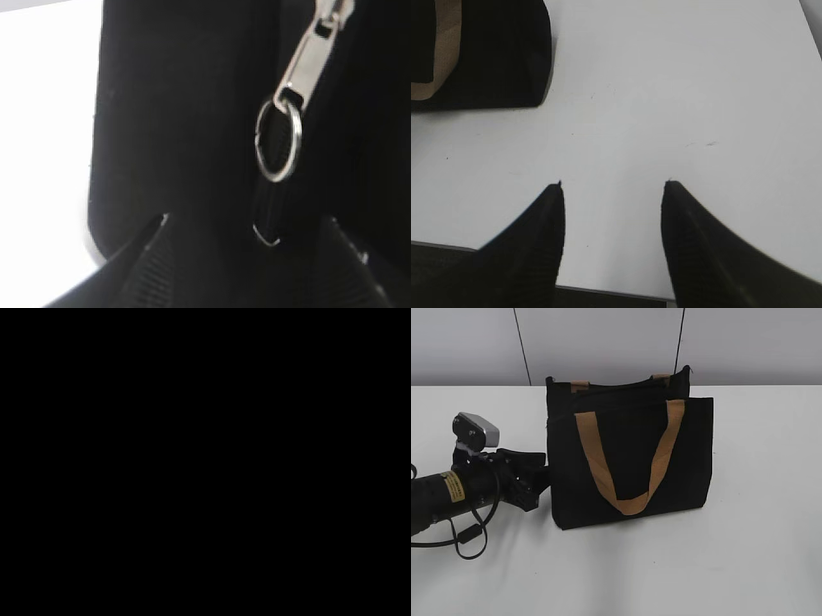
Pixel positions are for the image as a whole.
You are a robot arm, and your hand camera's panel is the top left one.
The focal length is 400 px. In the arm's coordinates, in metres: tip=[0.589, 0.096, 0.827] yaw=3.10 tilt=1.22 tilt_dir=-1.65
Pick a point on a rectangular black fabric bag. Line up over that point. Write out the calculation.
Rectangular black fabric bag: at (183, 97)
Spot straight below the gripper: (244, 275)
Offset right in the picture ≈ -0.025 m
Offset up in the picture ≈ 0.042 m
Picture right, in the arm's axes = (cos(yaw), sin(yaw)) = (cos(3.10), sin(3.10)) = (-0.999, 0.042)
Picture up, in the arm's axes = (-sin(yaw), cos(yaw)) = (-0.042, -0.999)
Move = offset right × picture right + offset up × picture up = -0.025 × (-0.999, 0.042) + 0.042 × (-0.042, -0.999) = (0.023, -0.043) m
New position = tip + move = (0.589, 0.096) + (0.023, -0.043) = (0.612, 0.053) m
Length of the move = √(0.023² + (-0.043)²) = 0.049 m
Lined up to begin with (within 0.02 m)? 0.049 ≥ 0.02, so no
